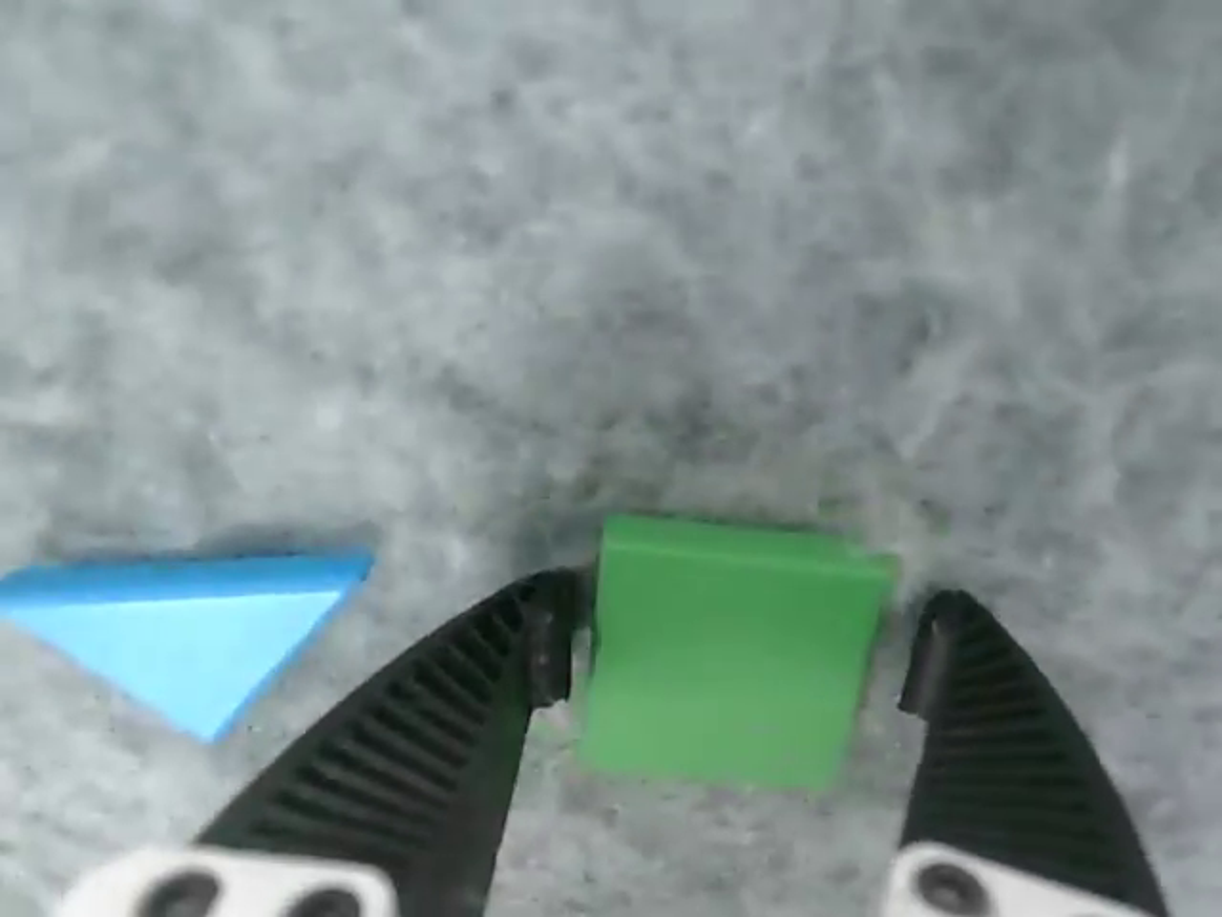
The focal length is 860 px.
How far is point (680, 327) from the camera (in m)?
0.103
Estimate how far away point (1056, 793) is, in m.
0.084
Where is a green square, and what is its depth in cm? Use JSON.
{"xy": [736, 631], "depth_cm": 11.1}
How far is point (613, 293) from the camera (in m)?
0.101
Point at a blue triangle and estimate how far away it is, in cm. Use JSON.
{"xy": [193, 635], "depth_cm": 11.1}
